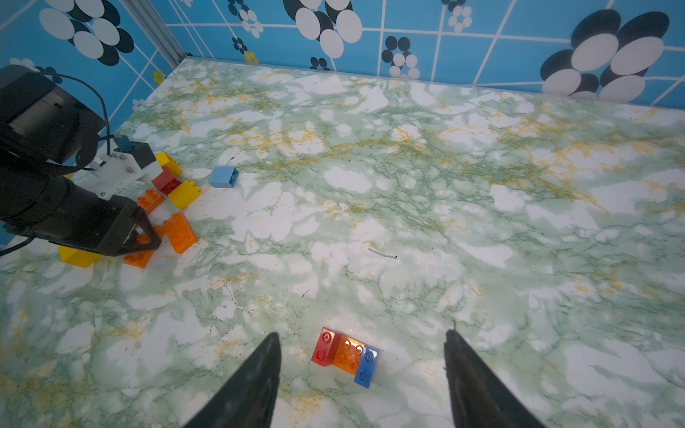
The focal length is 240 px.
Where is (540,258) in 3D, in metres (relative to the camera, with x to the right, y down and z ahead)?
(0.241, 0.060, 0.313)

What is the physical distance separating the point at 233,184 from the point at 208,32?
1.432 feet

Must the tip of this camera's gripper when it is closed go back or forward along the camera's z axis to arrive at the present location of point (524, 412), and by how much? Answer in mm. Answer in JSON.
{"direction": "back", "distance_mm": 32}

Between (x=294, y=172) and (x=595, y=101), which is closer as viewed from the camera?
(x=294, y=172)

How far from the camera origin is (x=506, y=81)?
47.9cm

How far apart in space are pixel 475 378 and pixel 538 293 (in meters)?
0.289

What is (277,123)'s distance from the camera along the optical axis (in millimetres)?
476

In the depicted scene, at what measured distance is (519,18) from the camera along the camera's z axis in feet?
1.308

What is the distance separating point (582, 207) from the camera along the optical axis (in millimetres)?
340

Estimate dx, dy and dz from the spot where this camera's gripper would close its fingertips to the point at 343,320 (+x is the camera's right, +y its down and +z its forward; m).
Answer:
(-0.021, 0.079, 0.205)

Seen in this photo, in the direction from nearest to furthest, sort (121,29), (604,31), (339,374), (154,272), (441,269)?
(339,374) → (441,269) → (154,272) → (604,31) → (121,29)

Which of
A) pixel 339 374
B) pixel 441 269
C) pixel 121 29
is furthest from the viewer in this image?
pixel 121 29

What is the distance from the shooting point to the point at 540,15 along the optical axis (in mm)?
389

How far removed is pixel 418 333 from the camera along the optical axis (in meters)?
0.286

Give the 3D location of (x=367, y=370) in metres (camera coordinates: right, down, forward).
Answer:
(0.012, 0.156, 0.248)

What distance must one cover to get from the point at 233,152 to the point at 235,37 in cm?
32.4

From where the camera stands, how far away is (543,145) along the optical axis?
0.395 metres

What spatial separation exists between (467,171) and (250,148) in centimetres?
38.7

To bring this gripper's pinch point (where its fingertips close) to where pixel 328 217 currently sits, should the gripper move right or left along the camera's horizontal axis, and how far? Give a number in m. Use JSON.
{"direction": "left", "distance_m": 0.046}

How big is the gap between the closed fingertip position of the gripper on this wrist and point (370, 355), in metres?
0.188

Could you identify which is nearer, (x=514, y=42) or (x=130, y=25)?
(x=514, y=42)

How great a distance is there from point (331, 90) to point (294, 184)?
0.229 m

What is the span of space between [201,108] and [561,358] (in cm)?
71.9

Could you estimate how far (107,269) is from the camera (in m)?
0.363

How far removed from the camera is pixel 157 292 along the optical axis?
1.110 ft

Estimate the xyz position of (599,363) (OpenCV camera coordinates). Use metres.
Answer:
(0.263, 0.156, 0.257)

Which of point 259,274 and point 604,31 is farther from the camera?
point 604,31
